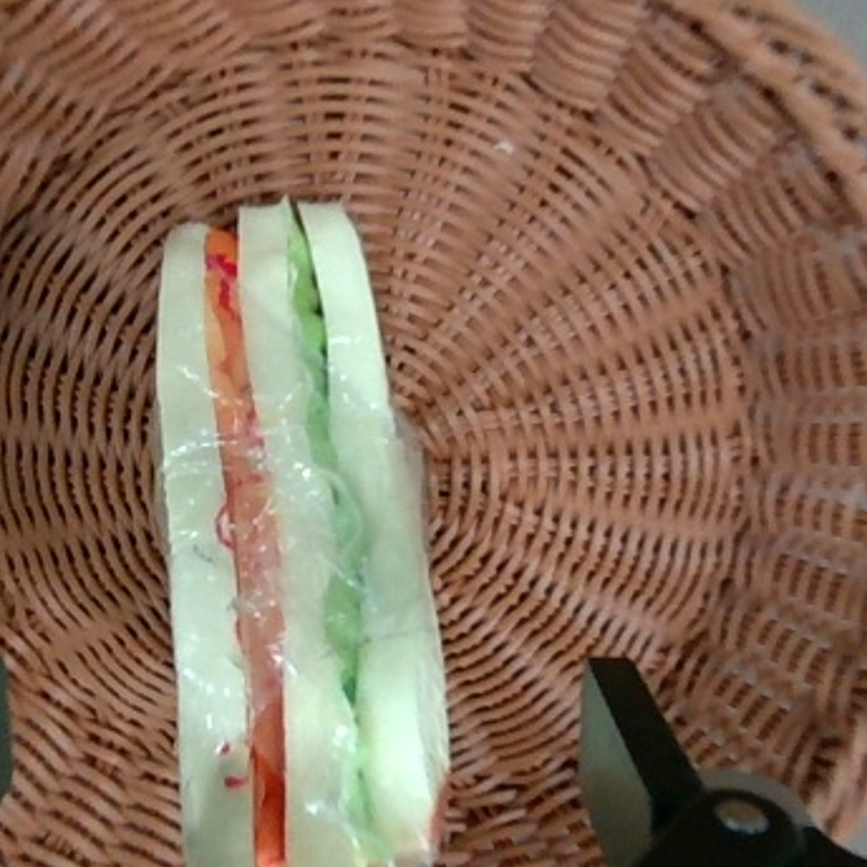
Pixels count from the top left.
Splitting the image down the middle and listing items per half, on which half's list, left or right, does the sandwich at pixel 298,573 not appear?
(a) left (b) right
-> b
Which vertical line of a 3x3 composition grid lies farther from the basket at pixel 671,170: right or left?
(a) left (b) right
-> a
